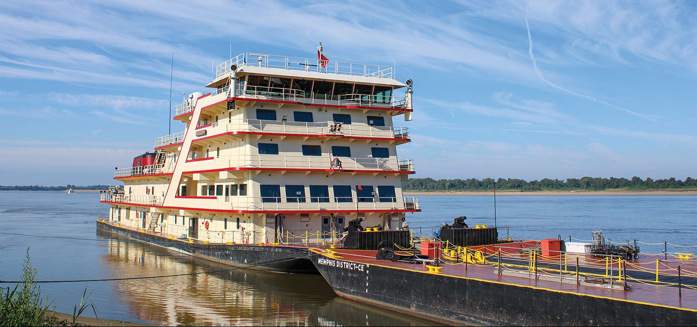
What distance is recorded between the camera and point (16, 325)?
12578 millimetres

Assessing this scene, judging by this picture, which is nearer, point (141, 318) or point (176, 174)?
point (141, 318)

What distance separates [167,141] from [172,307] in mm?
20664

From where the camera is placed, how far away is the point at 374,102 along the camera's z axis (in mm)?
30656

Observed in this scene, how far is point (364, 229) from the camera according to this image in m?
27.0

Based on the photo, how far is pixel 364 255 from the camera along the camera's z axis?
909 inches

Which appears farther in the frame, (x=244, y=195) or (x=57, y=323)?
(x=244, y=195)

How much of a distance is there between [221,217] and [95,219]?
5521 cm

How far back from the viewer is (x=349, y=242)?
24891mm

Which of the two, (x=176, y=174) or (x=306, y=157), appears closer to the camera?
(x=306, y=157)

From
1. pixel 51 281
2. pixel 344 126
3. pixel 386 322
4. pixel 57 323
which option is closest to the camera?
pixel 57 323

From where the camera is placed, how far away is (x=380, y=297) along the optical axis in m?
20.0

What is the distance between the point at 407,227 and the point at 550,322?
1401 centimetres

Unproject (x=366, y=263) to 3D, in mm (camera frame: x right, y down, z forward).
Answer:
(742, 4059, 20672)

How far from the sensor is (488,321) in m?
16.3

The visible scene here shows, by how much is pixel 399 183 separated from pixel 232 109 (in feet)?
34.7

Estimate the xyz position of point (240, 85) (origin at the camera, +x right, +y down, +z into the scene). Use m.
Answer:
(-5.93, -4.33, 28.17)

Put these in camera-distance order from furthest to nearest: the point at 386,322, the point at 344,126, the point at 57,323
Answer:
the point at 344,126
the point at 386,322
the point at 57,323

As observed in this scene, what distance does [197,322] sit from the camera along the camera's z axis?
18.6 m

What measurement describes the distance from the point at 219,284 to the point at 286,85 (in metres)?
11.4

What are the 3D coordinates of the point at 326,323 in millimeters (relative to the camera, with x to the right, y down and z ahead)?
(-810, 5880, 18750)

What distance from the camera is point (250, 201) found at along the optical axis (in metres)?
26.8

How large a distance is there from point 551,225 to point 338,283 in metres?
51.6
